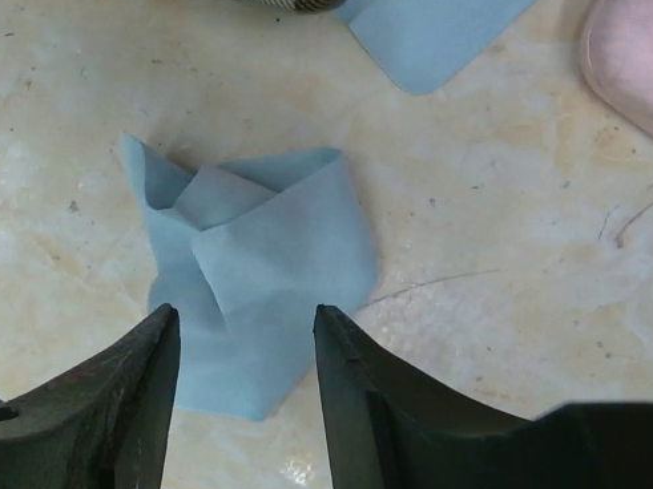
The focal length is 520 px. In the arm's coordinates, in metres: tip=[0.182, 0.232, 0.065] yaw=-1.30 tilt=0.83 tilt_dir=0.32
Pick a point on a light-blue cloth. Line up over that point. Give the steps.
Light-blue cloth: pixel (261, 239)
Spot straight below the gripper: (257, 294)
Error right in the image ~ 0.001 m
Error up in the image ~ 0.020 m
Image right, in the arm's axes = (cos(yaw), sin(yaw)) = (cos(-1.30), sin(-1.30)) = (0.267, -0.964)
Image up, in the arm's axes = (-sin(yaw), cos(yaw)) = (0.964, 0.267)
Move = error right * image right + error up * image up = 0.001 * (0.267, -0.964) + 0.020 * (0.964, 0.267) = (0.020, 0.004) m
Target = tip + move = (0.182, 0.232) + (0.020, 0.004) = (0.202, 0.236) m
Length of the move = sqrt(0.020**2 + 0.004**2) = 0.02040 m
Lined up already (within 0.02 m)? 0.02040 >= 0.02, so no
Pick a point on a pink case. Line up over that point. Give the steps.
Pink case: pixel (633, 49)
Spot straight below the gripper: (257, 294)
Error right in the image ~ 0.121 m
Error up in the image ~ 0.083 m
Image right, in the arm's axes = (cos(yaw), sin(yaw)) = (cos(-1.30), sin(-1.30)) = (0.267, -0.964)
Image up, in the arm's axes = (-sin(yaw), cos(yaw)) = (0.964, 0.267)
Move = error right * image right + error up * image up = 0.121 * (0.267, -0.964) + 0.083 * (0.964, 0.267) = (0.112, -0.094) m
Target = tip + move = (0.182, 0.232) + (0.112, -0.094) = (0.294, 0.138) m
Length of the move = sqrt(0.112**2 + (-0.094)**2) = 0.146 m
Lined up already (within 0.02 m)? 0.146 >= 0.02, so no
